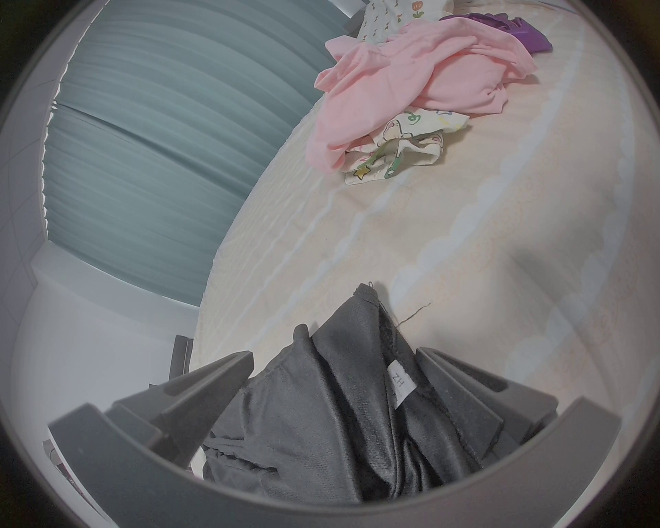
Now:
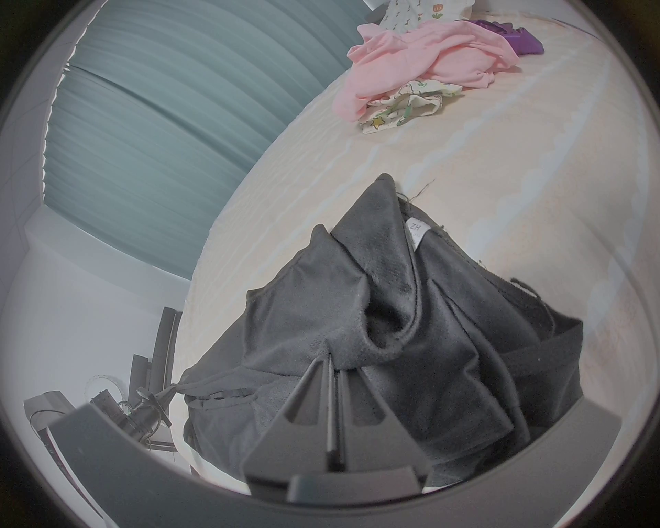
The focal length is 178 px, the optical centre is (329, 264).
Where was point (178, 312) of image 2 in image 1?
[190, 340]
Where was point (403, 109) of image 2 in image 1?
[391, 155]
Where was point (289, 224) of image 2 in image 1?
[275, 298]
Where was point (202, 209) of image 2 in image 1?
[204, 238]
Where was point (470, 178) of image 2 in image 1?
[479, 304]
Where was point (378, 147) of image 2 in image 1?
[362, 213]
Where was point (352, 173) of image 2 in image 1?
[334, 249]
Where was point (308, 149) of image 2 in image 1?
[292, 191]
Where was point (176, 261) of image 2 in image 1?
[184, 289]
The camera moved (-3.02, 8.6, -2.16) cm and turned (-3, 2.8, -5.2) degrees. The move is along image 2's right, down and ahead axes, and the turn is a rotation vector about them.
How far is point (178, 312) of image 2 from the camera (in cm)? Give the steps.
Match in image 1: (190, 340)
Lens distortion: too large to triangulate
Estimated depth ≈ 170.4 cm
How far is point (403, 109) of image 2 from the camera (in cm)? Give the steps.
Match in image 1: (391, 155)
Lens distortion: too large to triangulate
Estimated depth ≈ 16.8 cm
